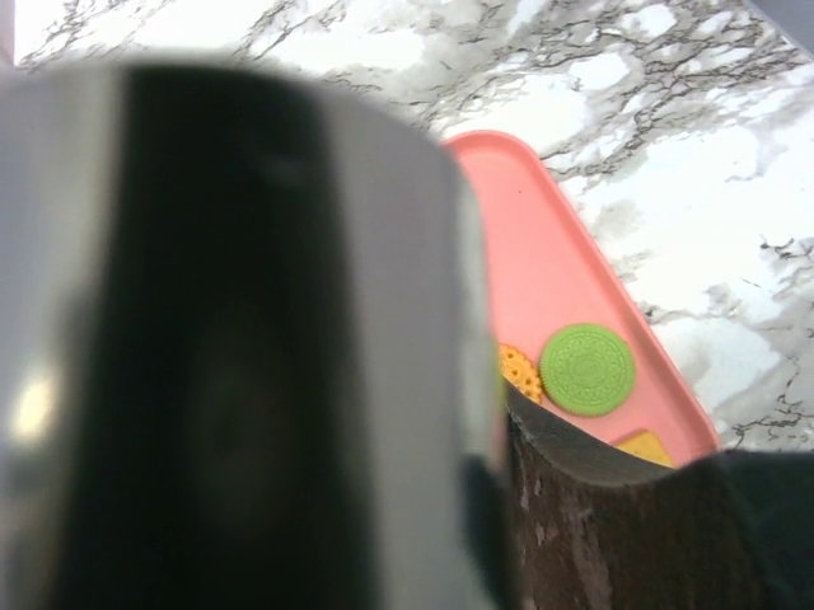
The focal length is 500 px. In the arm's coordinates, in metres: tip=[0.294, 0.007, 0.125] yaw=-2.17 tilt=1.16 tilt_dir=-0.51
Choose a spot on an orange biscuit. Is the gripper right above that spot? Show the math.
Orange biscuit: at (518, 369)
Going straight down, the gripper lands at: (442, 406)
Error right in the image: about 0.038 m
Error up in the image: about 0.015 m
Image right, in the arm's axes = (cos(yaw), sin(yaw)) = (cos(-2.17), sin(-2.17)) = (-0.564, -0.826)
Image up, in the arm's axes = (-sin(yaw), cos(yaw)) = (0.826, -0.564)
Move = error right * image right + error up * image up = 0.038 * (-0.564, -0.826) + 0.015 * (0.826, -0.564) = (-0.009, -0.040) m
New position = tip + move = (0.294, 0.007) + (-0.009, -0.040) = (0.285, -0.033) m
Length of the move = sqrt((-0.009)^2 + (-0.040)^2) = 0.041 m
Lined up (within 0.02 m)? 0.041 >= 0.02, so no
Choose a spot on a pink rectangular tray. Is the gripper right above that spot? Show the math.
Pink rectangular tray: at (552, 280)
Going straight down, the gripper lands at: (442, 406)
Error right in the image: about 0.059 m
Error up in the image: about 0.062 m
Image right, in the arm's axes = (cos(yaw), sin(yaw)) = (cos(-2.17), sin(-2.17)) = (-0.564, -0.826)
Image up, in the arm's axes = (-sin(yaw), cos(yaw)) = (0.826, -0.564)
Move = error right * image right + error up * image up = 0.059 * (-0.564, -0.826) + 0.062 * (0.826, -0.564) = (0.018, -0.084) m
New position = tip + move = (0.294, 0.007) + (0.018, -0.084) = (0.312, -0.077) m
Length of the move = sqrt(0.018^2 + (-0.084)^2) = 0.086 m
Lined up (within 0.02 m)? 0.086 >= 0.02, so no
